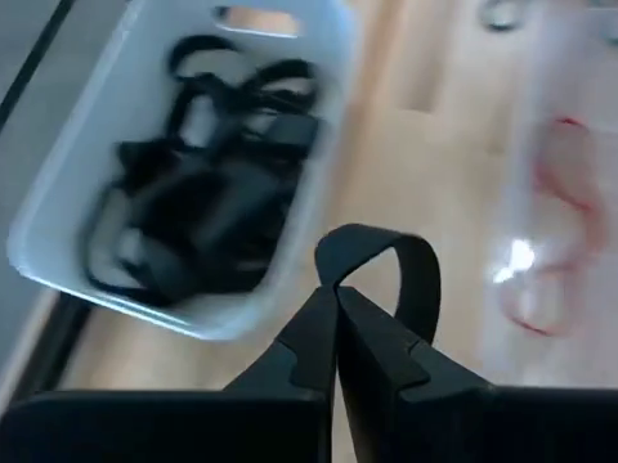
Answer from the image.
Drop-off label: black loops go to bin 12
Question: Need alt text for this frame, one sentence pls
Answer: Wrist-camera view of a gripper above a wooden surface with a black loop at its tips and plastic bins on either side.

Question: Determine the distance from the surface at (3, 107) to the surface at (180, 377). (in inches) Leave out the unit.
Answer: 55.2

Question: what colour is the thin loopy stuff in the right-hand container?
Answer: Red

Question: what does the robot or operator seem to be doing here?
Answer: It seems to be sorting flexible bands or loops into plastic bins by colour.

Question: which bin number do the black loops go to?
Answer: The black loops go to bin 12.

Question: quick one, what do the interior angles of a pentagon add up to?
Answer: The interior angles of a pentagon add up to 540 degrees.

